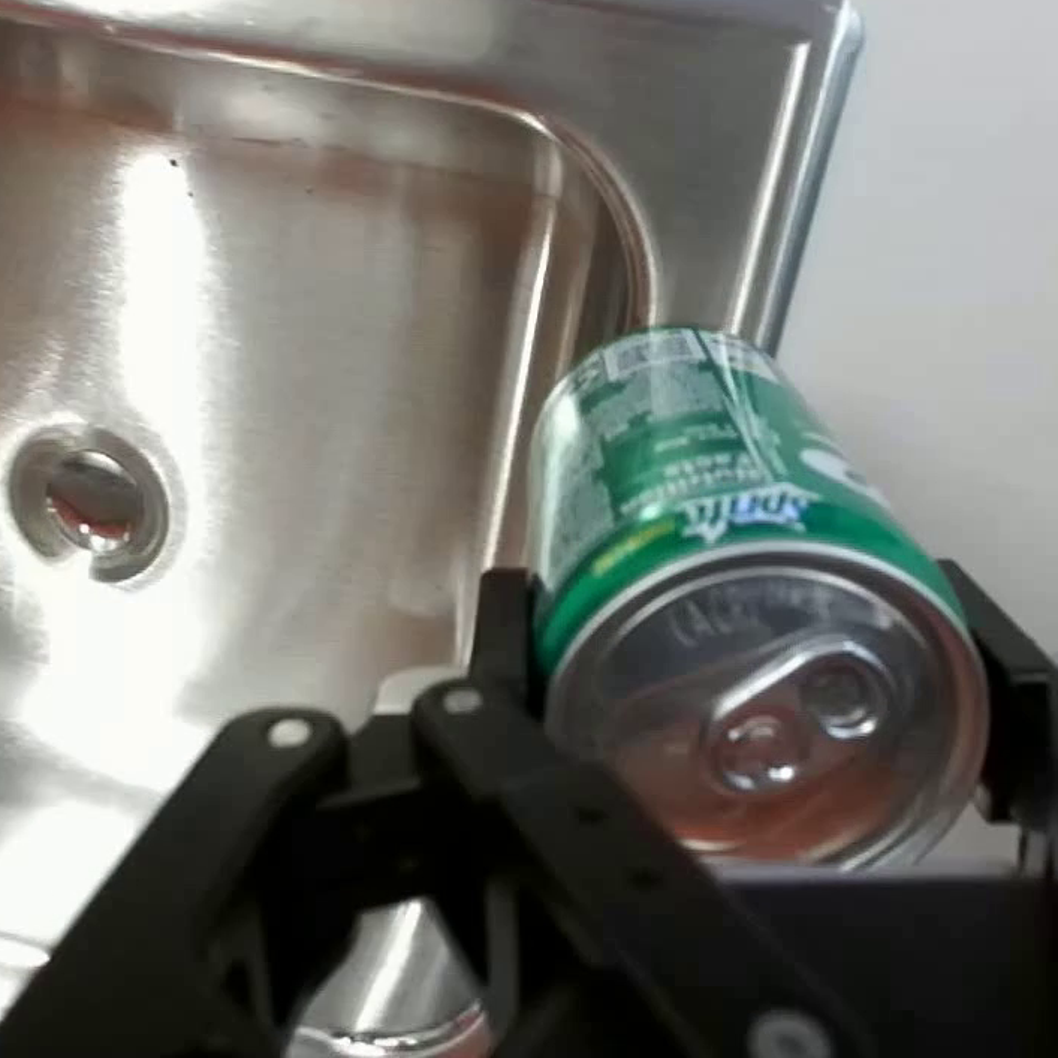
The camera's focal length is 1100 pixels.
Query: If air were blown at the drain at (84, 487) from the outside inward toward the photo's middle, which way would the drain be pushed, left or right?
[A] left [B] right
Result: B
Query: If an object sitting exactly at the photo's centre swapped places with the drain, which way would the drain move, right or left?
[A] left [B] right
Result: B
